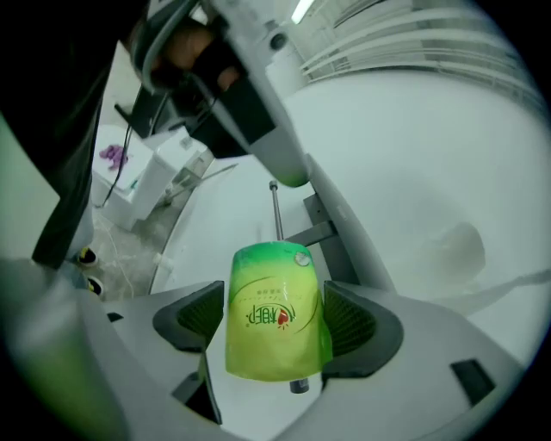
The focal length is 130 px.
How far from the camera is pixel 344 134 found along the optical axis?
0.34 meters

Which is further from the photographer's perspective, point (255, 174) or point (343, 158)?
point (255, 174)

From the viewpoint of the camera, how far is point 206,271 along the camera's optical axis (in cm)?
34.4

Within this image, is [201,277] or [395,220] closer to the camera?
[395,220]

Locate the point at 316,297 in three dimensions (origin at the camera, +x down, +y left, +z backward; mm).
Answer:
(68, -36, -97)

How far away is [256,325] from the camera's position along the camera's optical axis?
0.08 meters

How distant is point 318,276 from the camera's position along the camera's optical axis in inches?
7.08

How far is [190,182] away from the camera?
1140 mm

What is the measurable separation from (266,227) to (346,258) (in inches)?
7.44

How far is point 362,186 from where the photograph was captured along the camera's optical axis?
0.22 metres

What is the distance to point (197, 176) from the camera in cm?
113.7

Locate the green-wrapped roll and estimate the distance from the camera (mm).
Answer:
(276, 276), 88 mm

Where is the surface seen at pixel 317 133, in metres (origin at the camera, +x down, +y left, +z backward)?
(-0.333, -0.169, -0.445)

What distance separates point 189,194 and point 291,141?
1.51 m

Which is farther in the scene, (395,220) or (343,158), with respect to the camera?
(343,158)

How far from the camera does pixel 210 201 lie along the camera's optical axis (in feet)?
2.21

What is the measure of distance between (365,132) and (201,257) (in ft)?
2.15

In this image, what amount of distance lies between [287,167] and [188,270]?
0.52m
